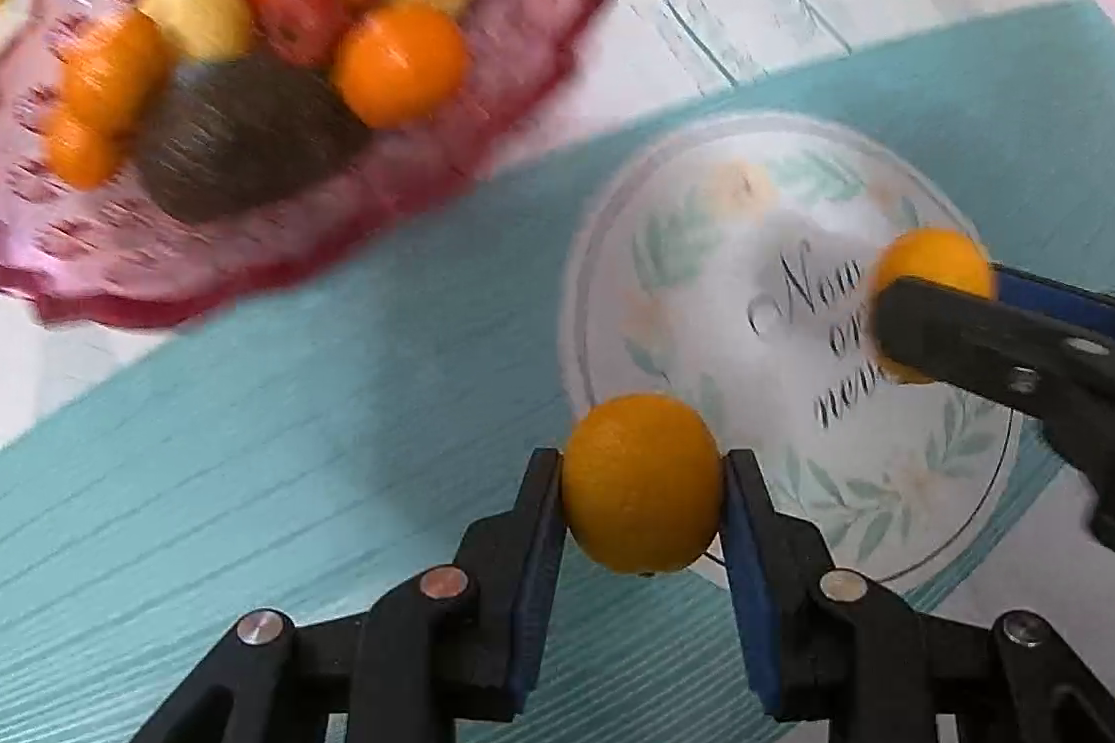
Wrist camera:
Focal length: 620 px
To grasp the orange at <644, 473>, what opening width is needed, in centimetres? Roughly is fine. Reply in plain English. Edge to edge, the orange at <644, 473> spans 3 cm.
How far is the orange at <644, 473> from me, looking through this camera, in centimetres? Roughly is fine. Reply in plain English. In camera coordinates, the orange at <644, 473> has a depth of 10 cm.
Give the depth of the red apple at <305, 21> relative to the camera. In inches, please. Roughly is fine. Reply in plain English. In camera coordinates, the red apple at <305, 21> has a depth of 7 in.
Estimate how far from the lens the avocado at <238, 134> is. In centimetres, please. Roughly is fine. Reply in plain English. The z-distance from the camera to the avocado at <238, 134> is 15 cm.
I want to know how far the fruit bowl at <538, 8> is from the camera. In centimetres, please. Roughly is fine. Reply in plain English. From the viewpoint of this photo, the fruit bowl at <538, 8> is 19 cm away.
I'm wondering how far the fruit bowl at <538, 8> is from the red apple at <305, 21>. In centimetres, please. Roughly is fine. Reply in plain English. From the red apple at <305, 21> to the fruit bowl at <538, 8> it is 8 cm.
